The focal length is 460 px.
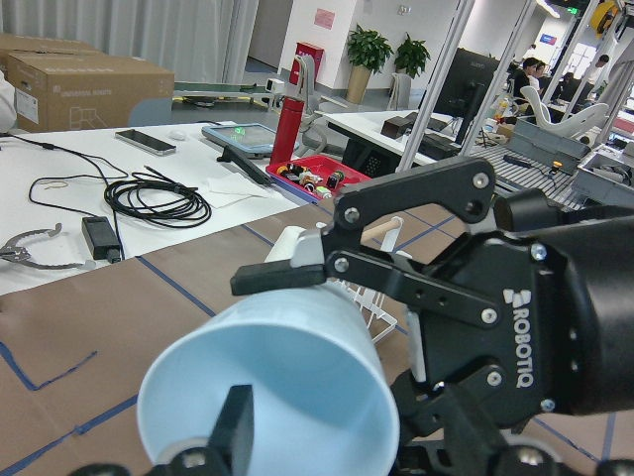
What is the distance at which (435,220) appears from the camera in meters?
1.25

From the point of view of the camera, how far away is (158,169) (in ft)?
3.98

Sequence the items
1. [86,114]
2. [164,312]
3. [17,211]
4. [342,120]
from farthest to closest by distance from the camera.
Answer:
[86,114] > [342,120] > [17,211] > [164,312]

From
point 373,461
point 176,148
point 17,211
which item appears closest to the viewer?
point 373,461

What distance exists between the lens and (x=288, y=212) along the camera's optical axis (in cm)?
103.8

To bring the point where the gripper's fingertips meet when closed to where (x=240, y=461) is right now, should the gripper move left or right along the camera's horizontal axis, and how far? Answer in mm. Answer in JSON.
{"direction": "left", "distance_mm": 35}

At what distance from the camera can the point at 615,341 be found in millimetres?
153

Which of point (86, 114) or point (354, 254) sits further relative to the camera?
point (86, 114)

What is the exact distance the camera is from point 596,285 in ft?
0.51

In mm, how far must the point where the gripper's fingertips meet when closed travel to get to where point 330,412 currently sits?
34

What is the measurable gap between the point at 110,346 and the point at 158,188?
0.61 meters

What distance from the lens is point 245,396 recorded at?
5.63 inches

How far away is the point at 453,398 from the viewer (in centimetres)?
14.6

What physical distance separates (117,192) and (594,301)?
1.05m

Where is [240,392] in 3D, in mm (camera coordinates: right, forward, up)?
(-25, 146, -48)

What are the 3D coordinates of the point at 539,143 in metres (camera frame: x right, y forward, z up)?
(1.068, 2.231, 0.469)

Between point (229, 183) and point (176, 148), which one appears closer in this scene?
point (229, 183)

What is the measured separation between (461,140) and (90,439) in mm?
2194

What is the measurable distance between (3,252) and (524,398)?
0.82 metres

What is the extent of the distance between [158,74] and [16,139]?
214.3cm

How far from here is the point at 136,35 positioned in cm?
368.8

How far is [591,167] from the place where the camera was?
200.3cm

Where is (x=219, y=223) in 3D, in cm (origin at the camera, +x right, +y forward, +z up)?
(-23.2, 106.5, 3.8)

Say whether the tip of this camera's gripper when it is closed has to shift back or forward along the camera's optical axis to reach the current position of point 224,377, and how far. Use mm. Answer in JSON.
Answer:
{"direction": "forward", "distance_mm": 28}

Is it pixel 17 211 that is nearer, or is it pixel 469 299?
pixel 469 299

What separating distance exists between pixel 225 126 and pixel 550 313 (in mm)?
1534

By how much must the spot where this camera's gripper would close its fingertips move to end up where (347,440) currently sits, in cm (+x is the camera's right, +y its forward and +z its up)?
(-0.2, 1.7, -2.0)
